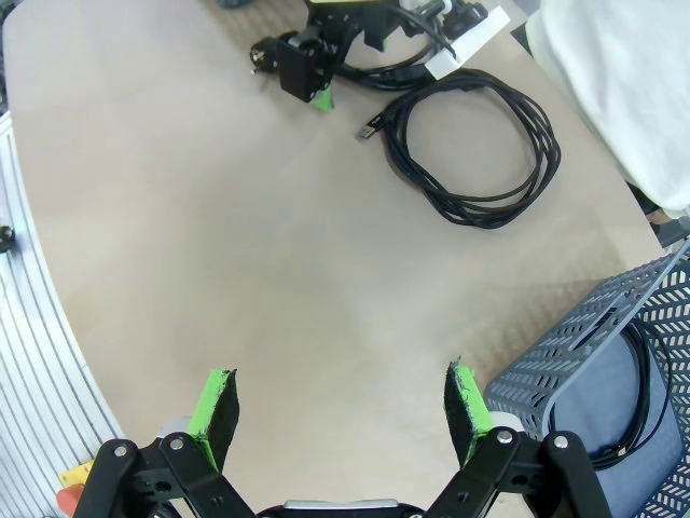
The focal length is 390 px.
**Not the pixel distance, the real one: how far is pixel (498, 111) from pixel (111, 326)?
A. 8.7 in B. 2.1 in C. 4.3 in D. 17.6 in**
D

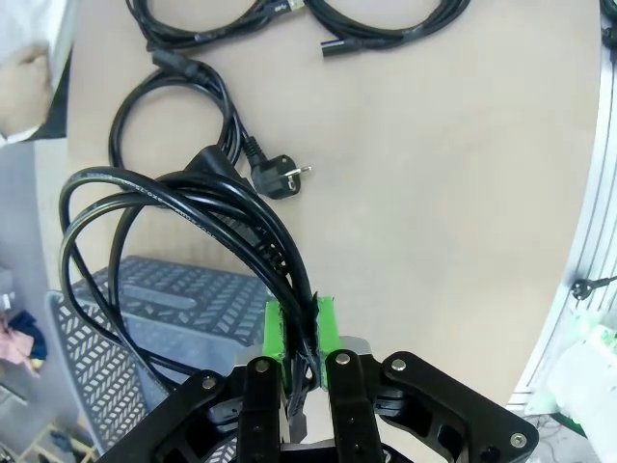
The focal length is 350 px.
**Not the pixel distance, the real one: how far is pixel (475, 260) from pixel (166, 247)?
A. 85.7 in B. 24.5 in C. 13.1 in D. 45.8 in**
C

